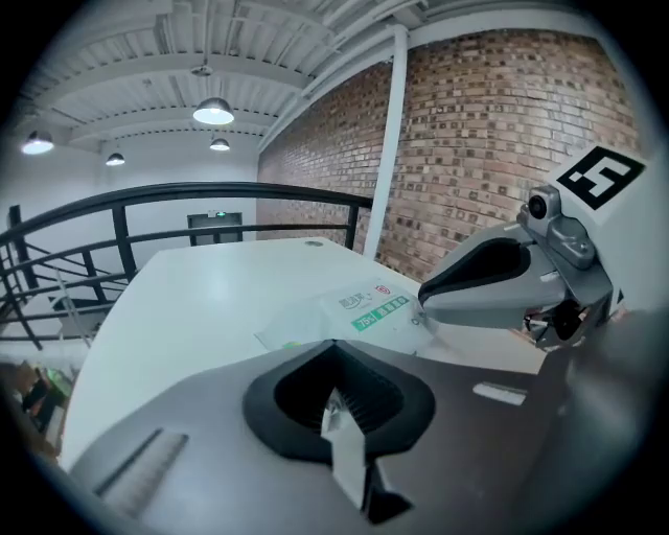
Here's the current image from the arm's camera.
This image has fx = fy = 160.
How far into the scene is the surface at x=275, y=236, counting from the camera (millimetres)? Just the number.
3484
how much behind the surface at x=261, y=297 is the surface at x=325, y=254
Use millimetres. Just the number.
223
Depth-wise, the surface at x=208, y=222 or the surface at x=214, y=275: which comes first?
surface at x=214, y=275
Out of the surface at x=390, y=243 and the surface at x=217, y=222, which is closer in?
surface at x=390, y=243
